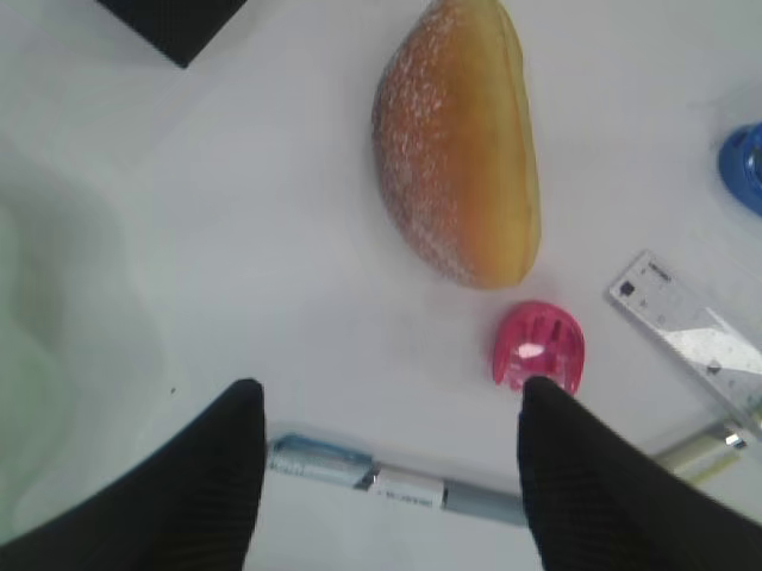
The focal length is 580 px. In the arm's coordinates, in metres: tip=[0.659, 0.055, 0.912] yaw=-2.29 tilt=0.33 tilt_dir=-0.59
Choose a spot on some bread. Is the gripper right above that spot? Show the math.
Bread: at (454, 148)
Where the gripper would land: (403, 322)
Gap right in the image ≈ 0.017 m
Gap up in the image ≈ 0.071 m
Image right, in the arm's axes = (cos(yaw), sin(yaw)) = (cos(-2.29), sin(-2.29)) = (-0.659, -0.752)
Image up, in the arm's axes = (-sin(yaw), cos(yaw)) = (0.752, -0.659)
Move = gap right * image right + gap up * image up = 0.017 * (-0.659, -0.752) + 0.071 * (0.752, -0.659) = (0.042, -0.060) m
New position = tip + move = (0.659, 0.055) + (0.042, -0.060) = (0.701, -0.005) m
Distance to move = sqrt(0.042^2 + (-0.060)^2) = 0.073 m
Lined up (within 0.02 m)? 0.073 >= 0.02, so no
